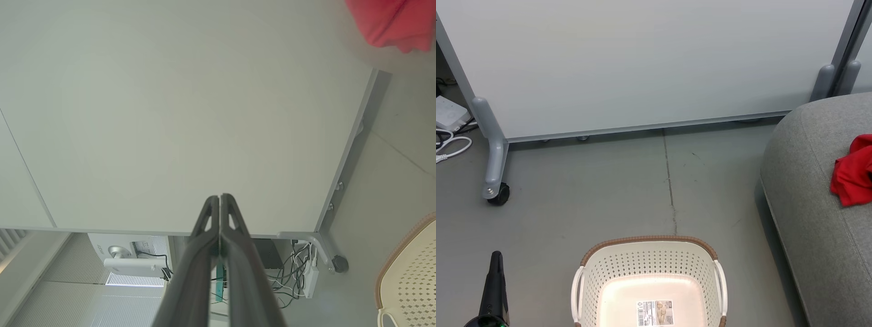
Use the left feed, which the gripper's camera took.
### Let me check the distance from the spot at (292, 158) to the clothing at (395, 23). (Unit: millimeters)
I get 636 millimeters.

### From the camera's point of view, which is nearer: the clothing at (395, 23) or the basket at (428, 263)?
The clothing.

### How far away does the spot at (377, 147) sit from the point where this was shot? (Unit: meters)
I'd say 0.740 meters.

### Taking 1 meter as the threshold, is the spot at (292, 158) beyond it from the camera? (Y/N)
N

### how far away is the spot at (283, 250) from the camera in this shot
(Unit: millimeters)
The spot at (283, 250) sits about 1682 millimeters away.

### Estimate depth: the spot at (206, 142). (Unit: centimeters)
I'd say 78.9 centimeters.

